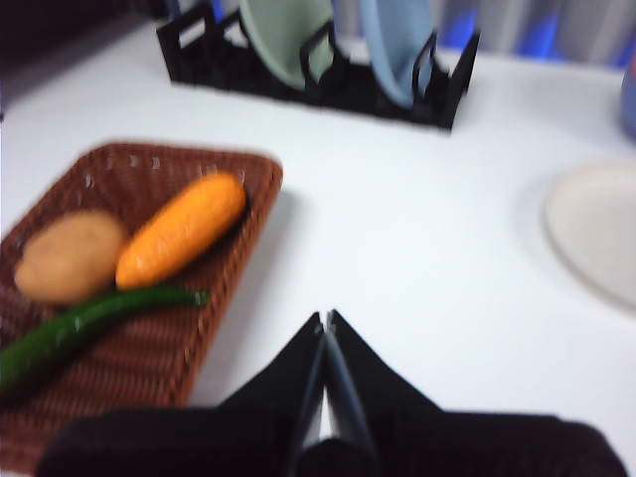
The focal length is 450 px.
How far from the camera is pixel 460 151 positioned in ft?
1.623

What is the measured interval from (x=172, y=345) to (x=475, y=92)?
0.481 m

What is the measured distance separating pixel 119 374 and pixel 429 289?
0.238 m

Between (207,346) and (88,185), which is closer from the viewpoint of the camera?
(207,346)

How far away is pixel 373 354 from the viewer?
0.328 ft

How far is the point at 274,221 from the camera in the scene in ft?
1.403

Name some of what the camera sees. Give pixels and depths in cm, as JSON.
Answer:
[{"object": "corn", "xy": [181, 229], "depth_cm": 34.2}, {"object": "cucumber", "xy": [80, 329], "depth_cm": 30.2}]

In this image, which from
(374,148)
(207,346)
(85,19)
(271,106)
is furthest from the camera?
(85,19)

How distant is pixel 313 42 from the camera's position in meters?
0.544

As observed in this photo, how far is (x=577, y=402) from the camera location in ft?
0.975

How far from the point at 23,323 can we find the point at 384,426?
0.345 metres

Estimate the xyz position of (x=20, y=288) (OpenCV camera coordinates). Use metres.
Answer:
(-0.207, 0.035, 0.305)

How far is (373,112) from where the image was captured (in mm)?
541

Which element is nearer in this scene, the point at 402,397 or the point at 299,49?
the point at 402,397

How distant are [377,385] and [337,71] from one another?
0.557 m

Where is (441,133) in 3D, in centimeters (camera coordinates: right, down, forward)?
(13.4, -12.0, 52.1)

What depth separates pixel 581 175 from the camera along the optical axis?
1.403 feet

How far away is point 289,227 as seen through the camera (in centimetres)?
42.2
